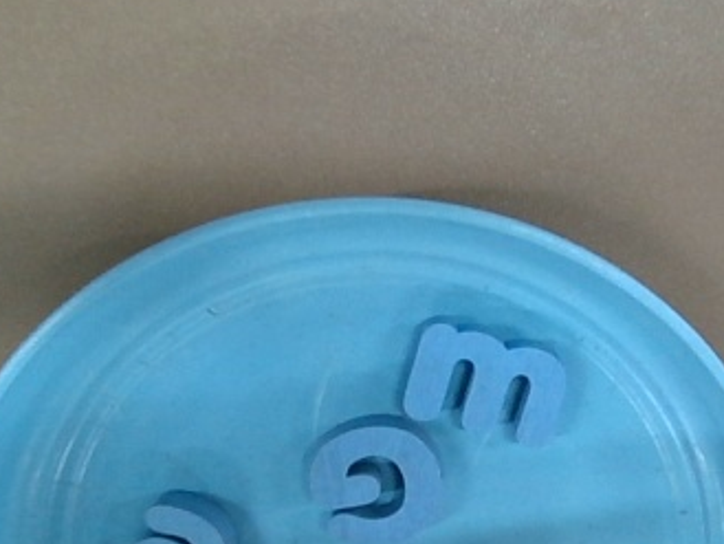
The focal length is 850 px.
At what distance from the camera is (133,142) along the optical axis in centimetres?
20.0

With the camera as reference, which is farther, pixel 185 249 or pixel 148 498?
pixel 148 498

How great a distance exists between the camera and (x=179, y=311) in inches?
7.71

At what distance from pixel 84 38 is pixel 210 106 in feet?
0.094

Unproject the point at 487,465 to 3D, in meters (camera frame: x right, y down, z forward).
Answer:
(0.031, 0.048, 0.205)

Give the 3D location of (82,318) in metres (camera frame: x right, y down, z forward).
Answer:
(-0.056, 0.010, 0.184)

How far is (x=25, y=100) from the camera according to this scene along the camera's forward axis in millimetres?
200

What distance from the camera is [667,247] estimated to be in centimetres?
19.7

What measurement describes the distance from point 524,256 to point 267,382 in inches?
2.67

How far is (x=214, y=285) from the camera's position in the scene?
0.193 meters

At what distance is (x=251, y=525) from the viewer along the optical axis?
211 mm

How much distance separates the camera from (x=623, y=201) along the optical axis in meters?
0.196

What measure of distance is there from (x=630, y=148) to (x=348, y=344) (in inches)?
3.13

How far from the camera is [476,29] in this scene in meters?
0.191

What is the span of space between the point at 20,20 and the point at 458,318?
0.367 feet

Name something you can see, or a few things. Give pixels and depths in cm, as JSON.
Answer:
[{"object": "blue plate", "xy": [56, 426], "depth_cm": 19.9}]
